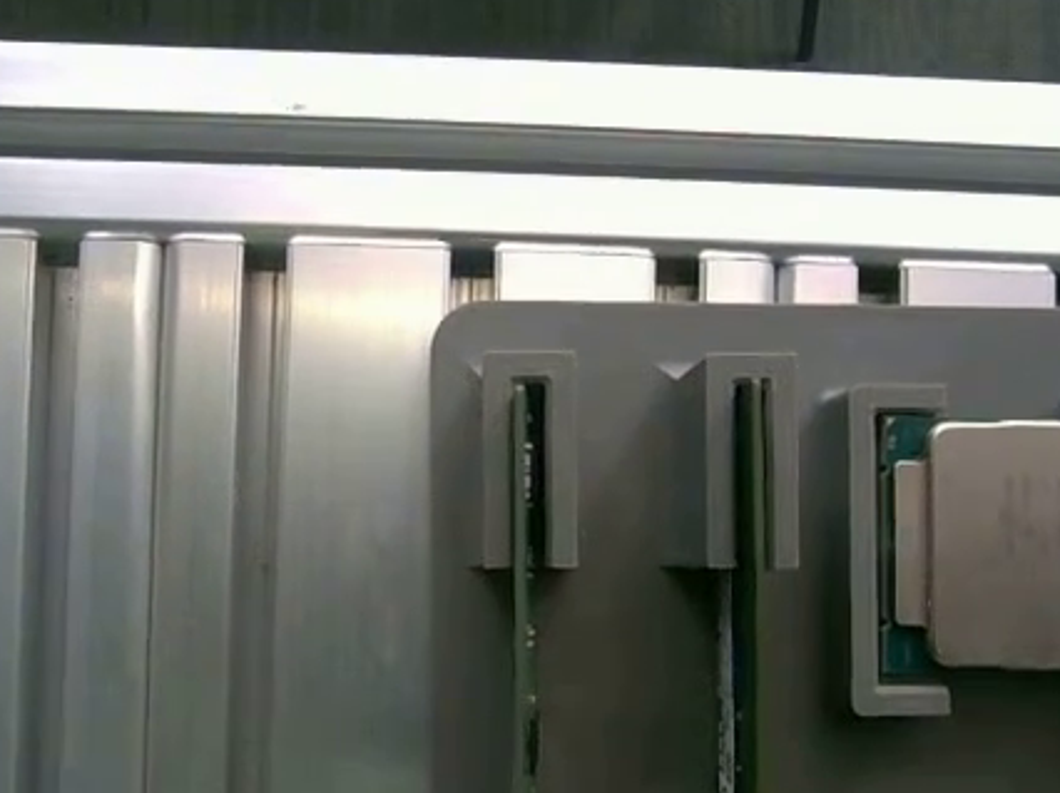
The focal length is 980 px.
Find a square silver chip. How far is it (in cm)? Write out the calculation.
Pixel: (1036, 518)
Opposite edges: (1035, 423), (1035, 669)
Size in pixels = 669 − 423 = 246 px
Physical size ≈ 4.3 cm
Depth = focal length × physical size / size in pixels = 980 × 4.3 / 246 = 17.1 cm
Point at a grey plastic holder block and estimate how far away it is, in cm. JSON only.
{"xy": [705, 443], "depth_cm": 16.1}
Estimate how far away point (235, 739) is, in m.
0.184
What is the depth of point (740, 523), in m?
0.159
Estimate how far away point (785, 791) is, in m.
0.179
